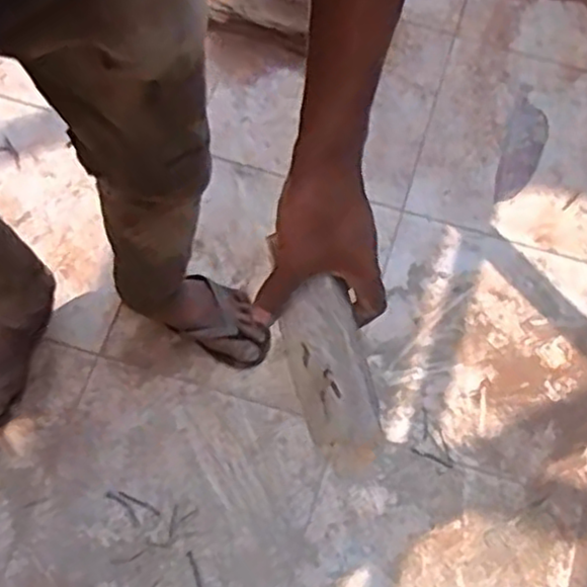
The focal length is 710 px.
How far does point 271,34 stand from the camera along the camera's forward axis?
51.33 inches

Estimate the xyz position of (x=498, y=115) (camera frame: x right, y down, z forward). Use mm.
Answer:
(369, -319, 1266)

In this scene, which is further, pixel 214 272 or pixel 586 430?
pixel 214 272

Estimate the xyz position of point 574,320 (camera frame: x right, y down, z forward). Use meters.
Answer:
(0.465, 0.044, 1.148)

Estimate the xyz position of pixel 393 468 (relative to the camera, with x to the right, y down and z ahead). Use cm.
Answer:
(15.4, 26.9, 108.4)

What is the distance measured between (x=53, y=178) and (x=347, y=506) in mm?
738

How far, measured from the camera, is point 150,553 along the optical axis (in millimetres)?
1055

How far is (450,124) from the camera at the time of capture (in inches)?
49.65

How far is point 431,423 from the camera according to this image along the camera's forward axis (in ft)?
3.607

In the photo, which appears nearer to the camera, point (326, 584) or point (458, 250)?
point (326, 584)

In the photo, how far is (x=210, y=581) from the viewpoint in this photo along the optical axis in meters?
1.040

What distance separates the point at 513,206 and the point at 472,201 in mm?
72

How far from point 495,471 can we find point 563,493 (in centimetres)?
11.0

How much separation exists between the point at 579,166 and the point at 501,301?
295 millimetres

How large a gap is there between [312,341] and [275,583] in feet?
2.126

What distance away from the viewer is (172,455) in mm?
1104

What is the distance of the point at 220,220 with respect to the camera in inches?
48.81

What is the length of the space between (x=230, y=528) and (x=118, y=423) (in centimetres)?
23.5

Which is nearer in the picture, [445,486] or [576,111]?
[445,486]

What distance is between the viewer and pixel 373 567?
1.034 m

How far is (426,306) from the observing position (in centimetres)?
116.2
